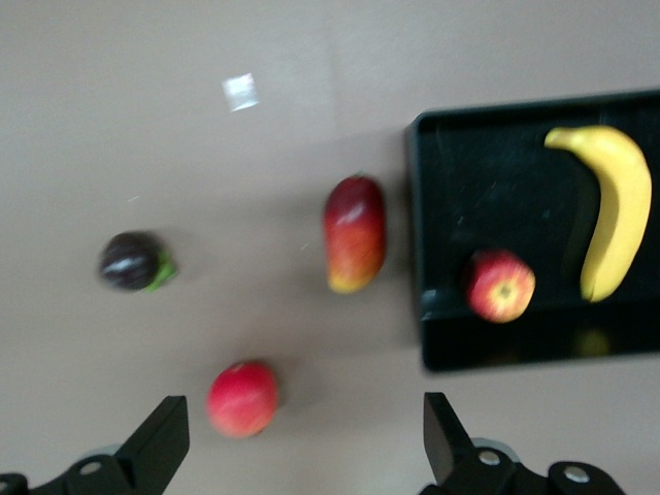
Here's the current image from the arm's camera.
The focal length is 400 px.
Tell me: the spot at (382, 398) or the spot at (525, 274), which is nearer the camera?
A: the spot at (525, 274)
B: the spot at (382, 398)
A: the spot at (525, 274)
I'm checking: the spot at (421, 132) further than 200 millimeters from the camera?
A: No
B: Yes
B: Yes
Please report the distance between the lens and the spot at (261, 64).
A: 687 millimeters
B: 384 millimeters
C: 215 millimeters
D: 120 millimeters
B: 384 millimeters
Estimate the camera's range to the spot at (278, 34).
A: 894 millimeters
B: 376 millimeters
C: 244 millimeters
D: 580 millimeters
B: 376 millimeters
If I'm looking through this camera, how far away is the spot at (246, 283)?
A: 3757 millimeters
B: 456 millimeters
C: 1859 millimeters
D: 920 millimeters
B: 456 millimeters
